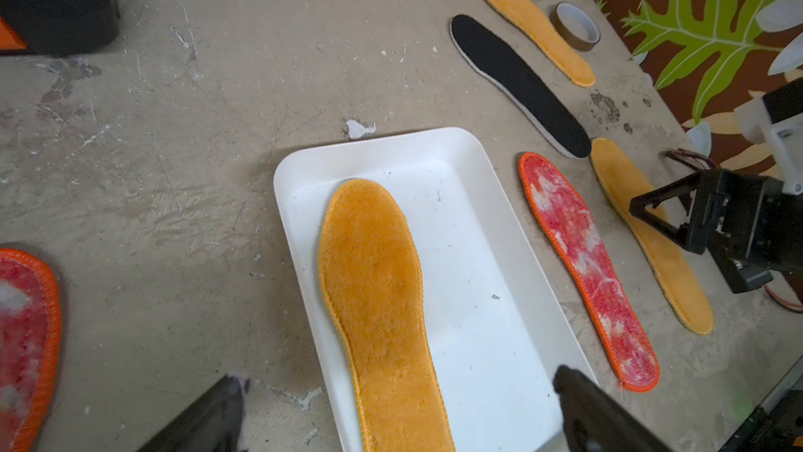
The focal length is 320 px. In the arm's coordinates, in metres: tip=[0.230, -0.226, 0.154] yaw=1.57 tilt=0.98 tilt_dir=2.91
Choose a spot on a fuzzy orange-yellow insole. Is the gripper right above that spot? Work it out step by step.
Fuzzy orange-yellow insole: at (370, 279)
Where the gripper would land: (338, 388)
Offset right in the picture: about 0.017 m
Offset up in the picture: about 0.069 m
Picture right, in the arm's axes = (cos(yaw), sin(yaw)) = (cos(1.57), sin(1.57)) = (0.001, 1.000)
Picture up, in the arm's axes = (-sin(yaw), cos(yaw)) = (-1.000, 0.001)
Move = offset right * picture right + offset up * picture up = 0.017 * (0.001, 1.000) + 0.069 * (-1.000, 0.001) = (-0.069, 0.017) m
Goal = tip + move = (0.230, -0.226) + (-0.069, 0.017) = (0.161, -0.209) m
Length of the move = sqrt((-0.069)^2 + 0.017^2) = 0.071 m
Lined up (within 0.02 m)? 0.071 >= 0.02, so no
